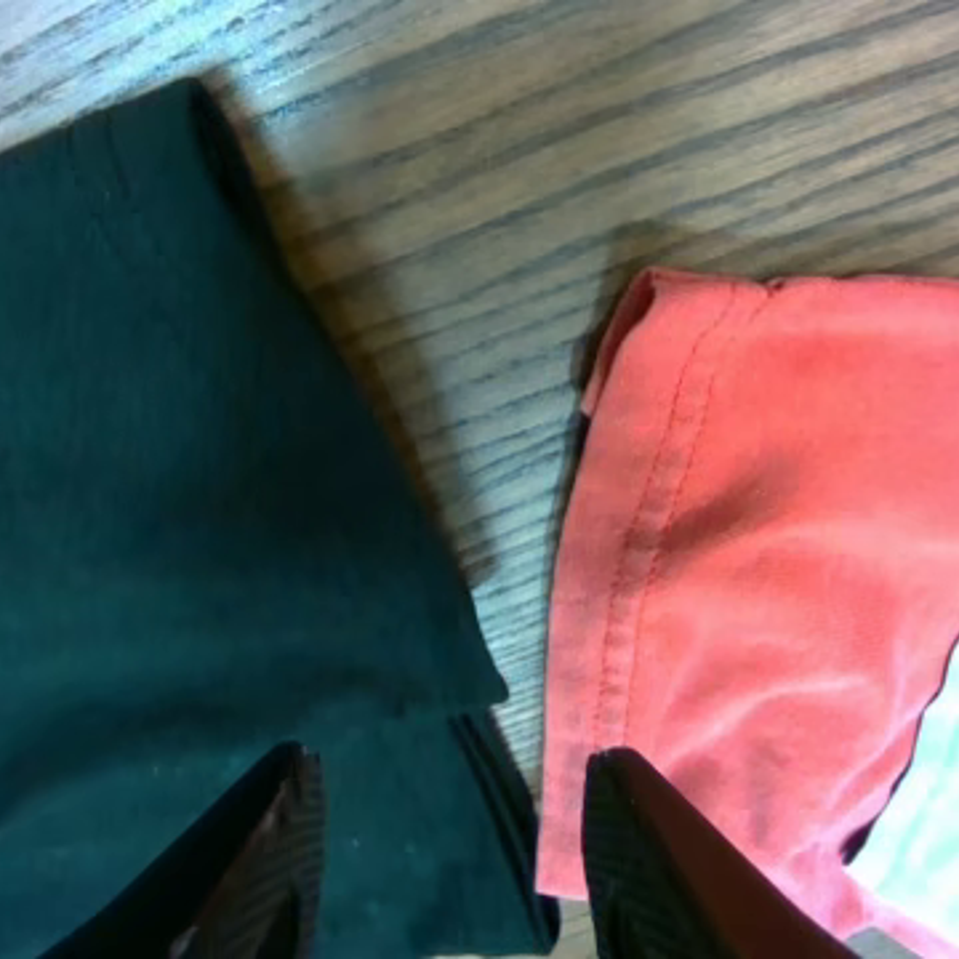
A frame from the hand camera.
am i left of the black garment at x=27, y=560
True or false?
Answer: False.
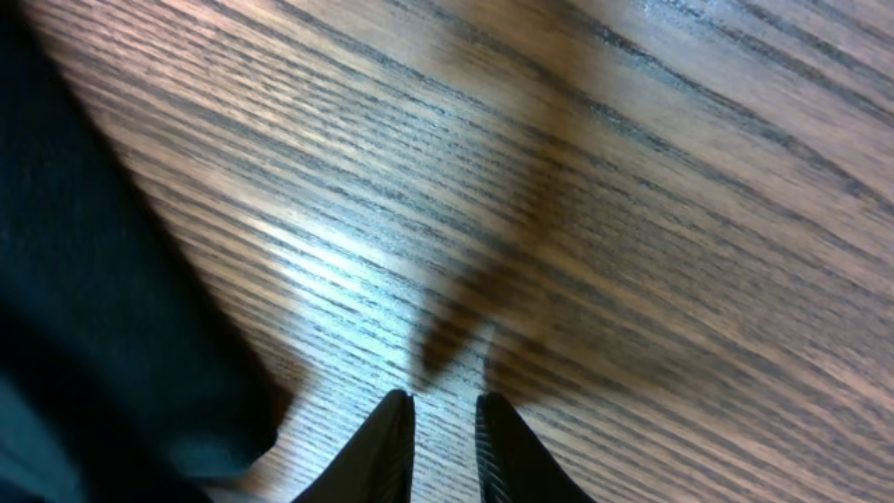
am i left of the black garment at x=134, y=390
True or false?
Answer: False.
